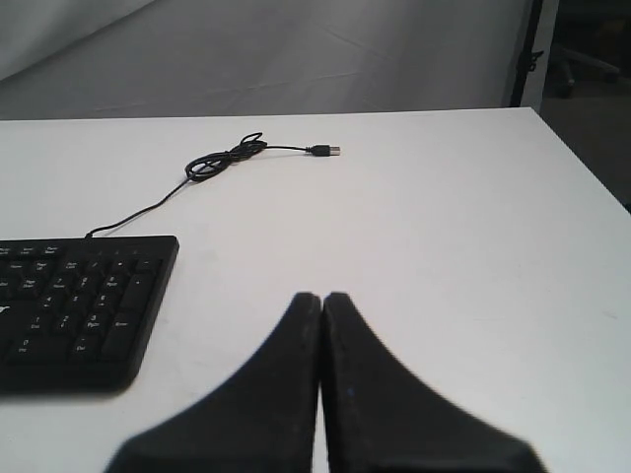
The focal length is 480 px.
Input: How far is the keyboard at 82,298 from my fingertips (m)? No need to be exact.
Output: 0.27 m
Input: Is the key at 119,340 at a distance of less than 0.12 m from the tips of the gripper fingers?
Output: no
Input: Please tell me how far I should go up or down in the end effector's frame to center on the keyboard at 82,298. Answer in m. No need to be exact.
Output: down: 0.10 m
